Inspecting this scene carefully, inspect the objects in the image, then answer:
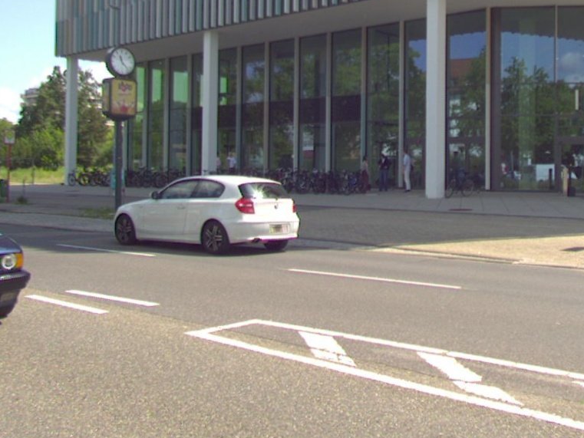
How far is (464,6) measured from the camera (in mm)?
31199

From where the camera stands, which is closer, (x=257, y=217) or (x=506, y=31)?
(x=257, y=217)

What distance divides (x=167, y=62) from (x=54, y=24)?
25.0 feet

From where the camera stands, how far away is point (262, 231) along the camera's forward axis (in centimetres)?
1306

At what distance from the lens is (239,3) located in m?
36.9

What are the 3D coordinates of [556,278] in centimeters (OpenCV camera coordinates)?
(385, 84, 1089)

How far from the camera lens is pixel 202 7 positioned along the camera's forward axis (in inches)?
1512

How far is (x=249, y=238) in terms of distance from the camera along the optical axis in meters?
13.3

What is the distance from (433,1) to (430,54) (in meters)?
1.98

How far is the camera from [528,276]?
36.3ft

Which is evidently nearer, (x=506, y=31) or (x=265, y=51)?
(x=506, y=31)

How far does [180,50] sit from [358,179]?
1663 cm

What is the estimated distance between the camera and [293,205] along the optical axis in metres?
13.2

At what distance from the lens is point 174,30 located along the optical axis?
4065cm

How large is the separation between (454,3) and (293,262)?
2118cm

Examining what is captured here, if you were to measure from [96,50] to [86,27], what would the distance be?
1.89 meters

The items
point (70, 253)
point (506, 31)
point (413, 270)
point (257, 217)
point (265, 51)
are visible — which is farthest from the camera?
point (265, 51)

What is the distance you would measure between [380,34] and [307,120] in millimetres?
5871

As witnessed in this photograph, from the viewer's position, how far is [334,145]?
3930 cm

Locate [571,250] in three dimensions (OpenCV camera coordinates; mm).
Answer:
(5304, 588, 14166)

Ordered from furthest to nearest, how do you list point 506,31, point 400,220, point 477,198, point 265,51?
point 265,51 > point 506,31 > point 477,198 > point 400,220

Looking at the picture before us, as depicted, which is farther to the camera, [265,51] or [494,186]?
[265,51]

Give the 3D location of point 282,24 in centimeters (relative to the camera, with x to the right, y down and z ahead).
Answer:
(-46, -903, 3627)
